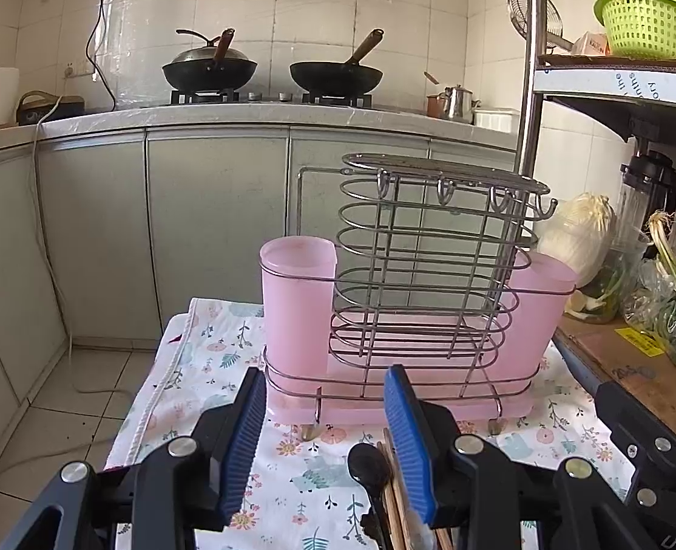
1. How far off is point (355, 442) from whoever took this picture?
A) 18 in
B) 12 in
B)
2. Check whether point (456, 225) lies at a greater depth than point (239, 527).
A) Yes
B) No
A)
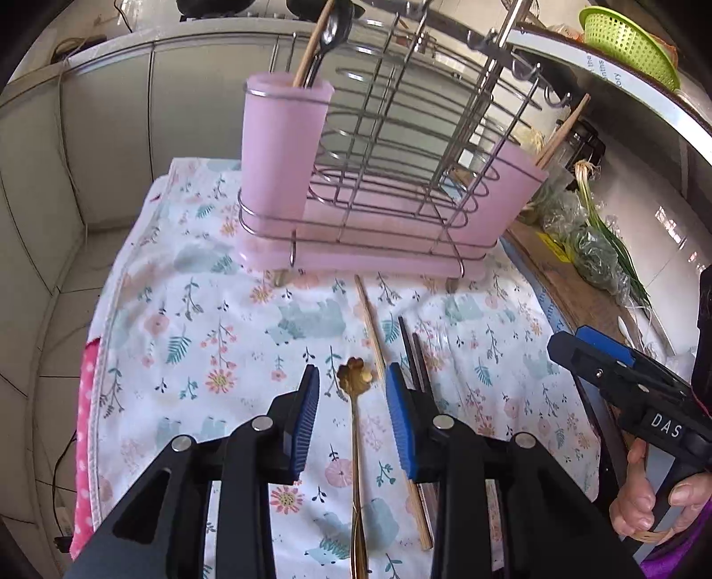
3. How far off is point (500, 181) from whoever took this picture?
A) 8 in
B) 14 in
A)
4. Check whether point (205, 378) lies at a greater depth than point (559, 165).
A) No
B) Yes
A)
